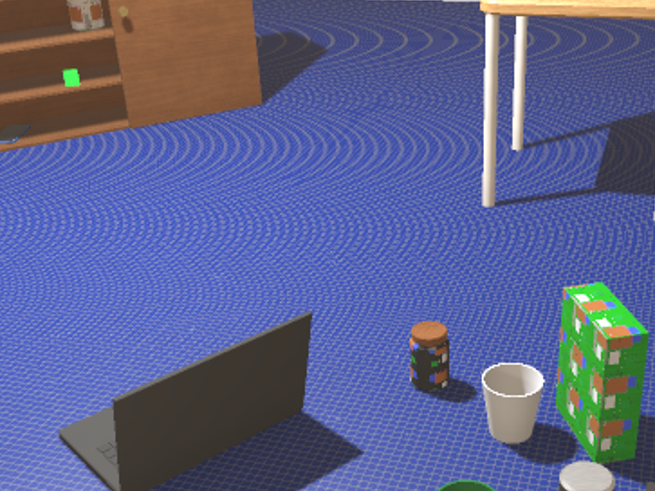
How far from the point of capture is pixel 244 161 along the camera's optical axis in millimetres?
2496

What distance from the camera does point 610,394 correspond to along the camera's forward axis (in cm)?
125.0

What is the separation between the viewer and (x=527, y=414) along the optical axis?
133.0 cm

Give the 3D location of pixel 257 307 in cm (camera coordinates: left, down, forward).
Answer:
(13.3, 11.8, 177.9)

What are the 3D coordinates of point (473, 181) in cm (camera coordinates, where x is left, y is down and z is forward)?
(-35.6, -15.6, 228.0)

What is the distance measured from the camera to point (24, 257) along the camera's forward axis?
2045 millimetres

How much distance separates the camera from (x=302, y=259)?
195.4 cm

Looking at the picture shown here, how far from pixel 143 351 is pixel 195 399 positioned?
40.9 cm

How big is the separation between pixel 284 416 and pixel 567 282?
66.3 centimetres

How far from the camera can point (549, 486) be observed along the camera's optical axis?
1267 mm

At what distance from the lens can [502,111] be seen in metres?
2.755

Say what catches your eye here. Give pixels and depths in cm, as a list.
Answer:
- laptop (195,410): 129.4 cm

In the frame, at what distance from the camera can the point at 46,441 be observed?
1.443 meters
